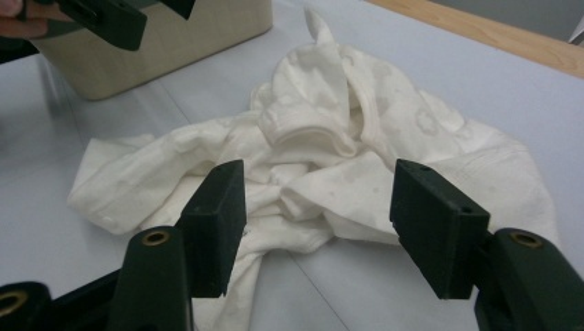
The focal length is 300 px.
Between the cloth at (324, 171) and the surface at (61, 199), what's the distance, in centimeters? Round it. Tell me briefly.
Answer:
Somewhere around 21 cm.
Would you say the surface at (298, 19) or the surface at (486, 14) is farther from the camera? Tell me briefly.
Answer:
The surface at (486, 14) is farther.
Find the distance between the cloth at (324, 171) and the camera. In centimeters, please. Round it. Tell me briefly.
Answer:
19 cm.
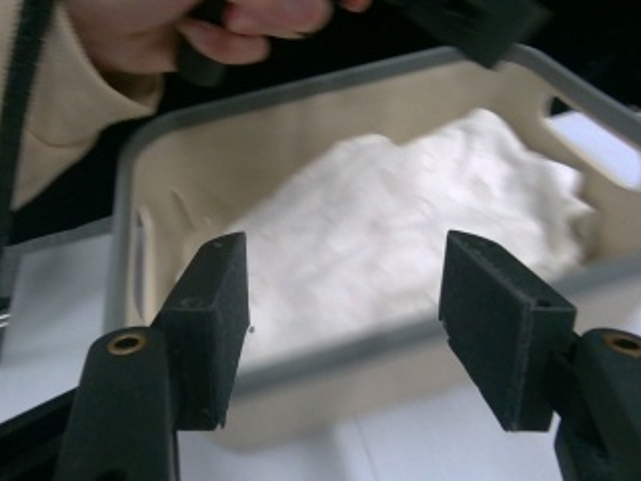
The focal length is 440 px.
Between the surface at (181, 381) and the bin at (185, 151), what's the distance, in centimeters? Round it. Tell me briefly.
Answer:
Somewhere around 24 cm.
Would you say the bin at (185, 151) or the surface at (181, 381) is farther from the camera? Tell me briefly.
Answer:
The bin at (185, 151) is farther.
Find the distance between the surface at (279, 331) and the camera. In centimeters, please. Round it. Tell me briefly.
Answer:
24 cm.
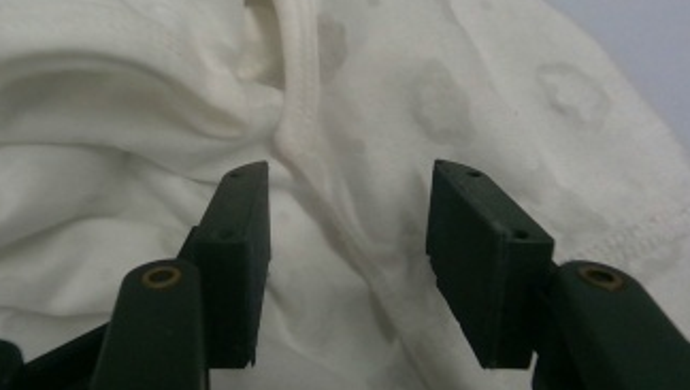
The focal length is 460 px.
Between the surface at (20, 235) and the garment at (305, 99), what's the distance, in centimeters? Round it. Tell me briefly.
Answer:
Somewhere around 7 cm.
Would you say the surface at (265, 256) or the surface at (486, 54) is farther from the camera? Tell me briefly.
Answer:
The surface at (486, 54) is farther.
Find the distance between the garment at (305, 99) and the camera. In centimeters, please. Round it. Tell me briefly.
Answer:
10 cm.
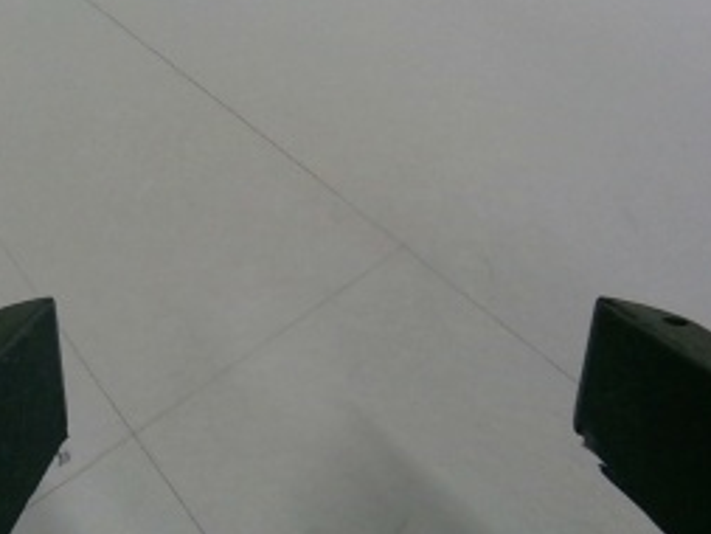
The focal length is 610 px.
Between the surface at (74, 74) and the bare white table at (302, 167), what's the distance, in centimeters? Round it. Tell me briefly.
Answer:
Somewhere around 11 cm.
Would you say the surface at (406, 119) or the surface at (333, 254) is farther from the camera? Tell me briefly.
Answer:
The surface at (406, 119) is farther.
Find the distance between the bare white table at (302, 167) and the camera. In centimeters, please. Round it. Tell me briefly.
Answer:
21 cm.
